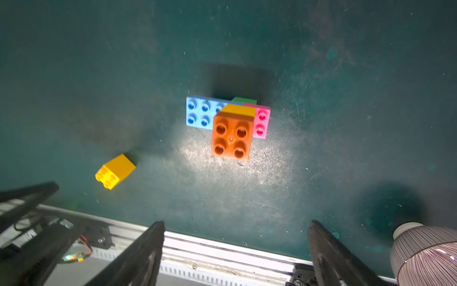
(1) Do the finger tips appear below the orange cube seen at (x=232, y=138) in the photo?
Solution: Yes.
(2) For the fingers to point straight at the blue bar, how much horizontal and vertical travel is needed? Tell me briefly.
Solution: 1.5in to the left and 1.2in up to line up with the blue bar.
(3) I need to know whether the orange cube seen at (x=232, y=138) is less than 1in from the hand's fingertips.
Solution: No.
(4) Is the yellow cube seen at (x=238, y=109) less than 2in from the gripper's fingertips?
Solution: No.
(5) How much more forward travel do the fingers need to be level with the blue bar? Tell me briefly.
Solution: 4.8in ahead.
